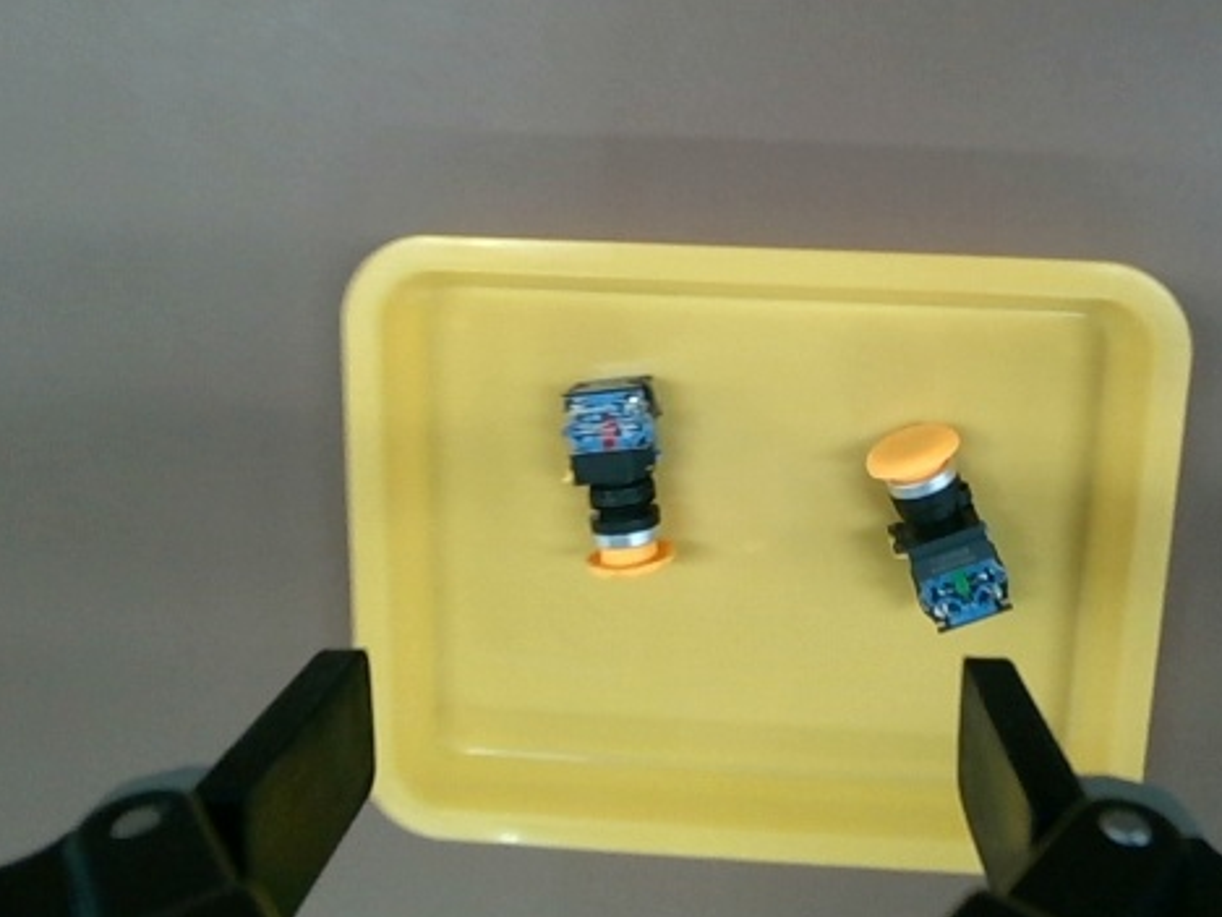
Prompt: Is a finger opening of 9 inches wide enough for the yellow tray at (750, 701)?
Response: No

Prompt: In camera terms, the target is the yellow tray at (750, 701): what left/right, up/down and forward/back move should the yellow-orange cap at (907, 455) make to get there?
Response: Left 2.4 inches / down 4.6 inches / forward 1.9 inches

